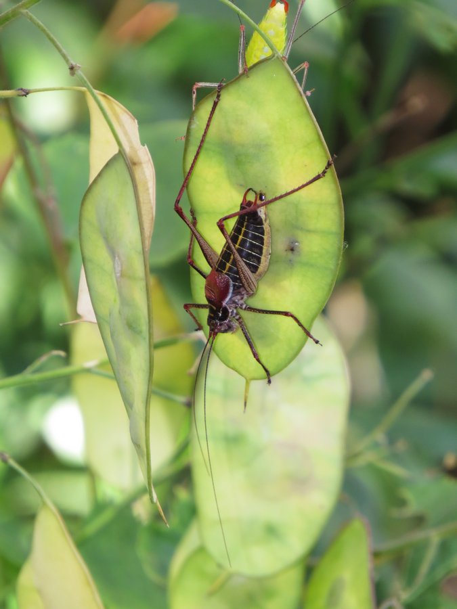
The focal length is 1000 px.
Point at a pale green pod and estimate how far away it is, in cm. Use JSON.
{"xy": [298, 222], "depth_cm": 14.0}
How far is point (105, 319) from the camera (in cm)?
13.3
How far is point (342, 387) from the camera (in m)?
0.176
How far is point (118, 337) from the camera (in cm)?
13.0
